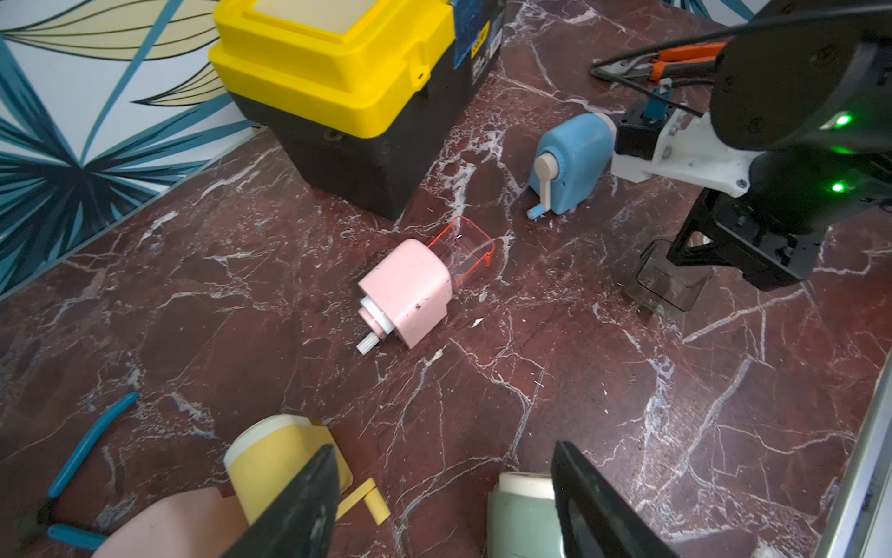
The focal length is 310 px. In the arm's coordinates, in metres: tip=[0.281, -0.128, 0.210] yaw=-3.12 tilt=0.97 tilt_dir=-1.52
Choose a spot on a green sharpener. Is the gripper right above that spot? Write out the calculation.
Green sharpener: at (520, 516)
Spot straight below the gripper: (453, 457)
Error right in the picture ≈ 0.039 m
Error up in the picture ≈ -0.029 m
Picture right, in the arm's axes = (cos(yaw), sin(yaw)) = (cos(-3.12), sin(-3.12)) = (-1.000, -0.022)
Picture up, in the arm's axes = (-sin(yaw), cos(yaw)) = (0.022, -1.000)
Move = error right × picture right + error up × picture up = 0.039 × (-1.000, -0.022) + (-0.029) × (0.022, -1.000) = (-0.040, 0.028) m
Target = tip + move = (0.281, -0.128) + (-0.040, 0.028) = (0.241, -0.100) m
Distance to move = √((-0.040)² + 0.028²) = 0.049 m
Lined up (within 0.02 m)? 0.049 ≥ 0.02, so no
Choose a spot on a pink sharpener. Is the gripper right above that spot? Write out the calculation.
Pink sharpener: at (410, 290)
Spot straight below the gripper: (453, 457)
Error right in the picture ≈ -0.033 m
Error up in the picture ≈ 0.111 m
Picture right, in the arm's axes = (cos(yaw), sin(yaw)) = (cos(-3.12), sin(-3.12)) = (-1.000, -0.022)
Picture up, in the arm's axes = (-sin(yaw), cos(yaw)) = (0.022, -1.000)
Move = error right × picture right + error up × picture up = -0.033 × (-1.000, -0.022) + 0.111 × (0.022, -1.000) = (0.035, -0.110) m
Target = tip + move = (0.281, -0.128) + (0.035, -0.110) = (0.316, -0.238) m
Distance to move = √(0.035² + (-0.110)²) = 0.115 m
Lined up (within 0.02 m)? 0.115 ≥ 0.02, so no
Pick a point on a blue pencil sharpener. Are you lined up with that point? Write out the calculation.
Blue pencil sharpener: at (569, 165)
Spot straight below the gripper: (453, 457)
Error right in the picture ≈ 0.118 m
Error up in the picture ≈ 0.237 m
Picture right, in the arm's axes = (cos(yaw), sin(yaw)) = (cos(-3.12), sin(-3.12)) = (-1.000, -0.022)
Picture up, in the arm's axes = (-sin(yaw), cos(yaw)) = (0.022, -1.000)
Move = error right × picture right + error up × picture up = 0.118 × (-1.000, -0.022) + 0.237 × (0.022, -1.000) = (-0.113, -0.240) m
Target = tip + move = (0.281, -0.128) + (-0.113, -0.240) = (0.168, -0.368) m
Distance to move = √((-0.113)² + (-0.240)²) = 0.265 m
Lined up (within 0.02 m)? 0.265 ≥ 0.02, so no
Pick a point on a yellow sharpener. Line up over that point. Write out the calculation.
Yellow sharpener: at (285, 464)
Spot straight below the gripper: (453, 457)
Error right in the picture ≈ -0.109 m
Error up in the picture ≈ -0.004 m
Picture right, in the arm's axes = (cos(yaw), sin(yaw)) = (cos(-3.12), sin(-3.12)) = (-1.000, -0.022)
Picture up, in the arm's axes = (-sin(yaw), cos(yaw)) = (0.022, -1.000)
Move = error right × picture right + error up × picture up = -0.109 × (-1.000, -0.022) + (-0.004) × (0.022, -1.000) = (0.109, 0.006) m
Target = tip + move = (0.281, -0.128) + (0.109, 0.006) = (0.390, -0.122) m
Distance to move = √(0.109² + 0.006²) = 0.109 m
Lined up before the move (within 0.02 m)? 0.109 ≥ 0.02, so no
